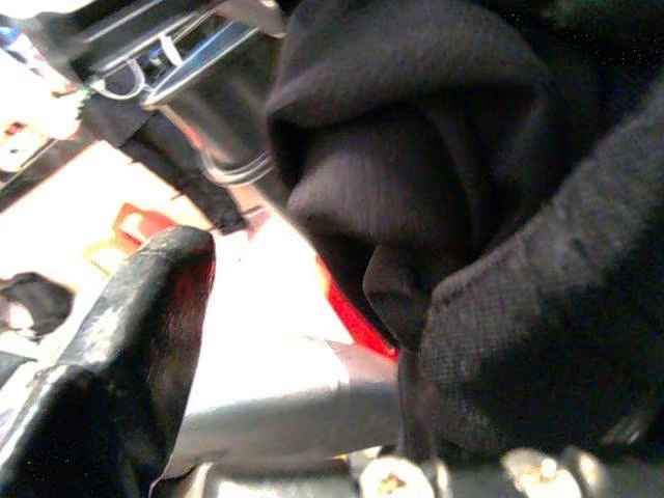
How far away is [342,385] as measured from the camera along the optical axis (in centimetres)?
29.4

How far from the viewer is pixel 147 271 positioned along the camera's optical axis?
7.0 centimetres

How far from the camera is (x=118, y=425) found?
58 mm

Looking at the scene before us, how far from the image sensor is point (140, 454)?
0.062 m

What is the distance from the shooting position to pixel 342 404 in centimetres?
29.0

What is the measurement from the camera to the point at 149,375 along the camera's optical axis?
2.47 inches

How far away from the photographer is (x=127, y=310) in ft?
0.203

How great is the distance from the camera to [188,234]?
8.6 cm

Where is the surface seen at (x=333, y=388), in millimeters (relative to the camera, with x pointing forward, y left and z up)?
(289, -1, -99)

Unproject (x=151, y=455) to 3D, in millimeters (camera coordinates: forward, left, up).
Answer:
(64, 28, -32)

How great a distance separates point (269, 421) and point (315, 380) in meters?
0.042

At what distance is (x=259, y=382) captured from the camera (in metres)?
0.269

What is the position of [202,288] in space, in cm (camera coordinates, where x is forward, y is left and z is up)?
(8.4, 2.6, -0.9)
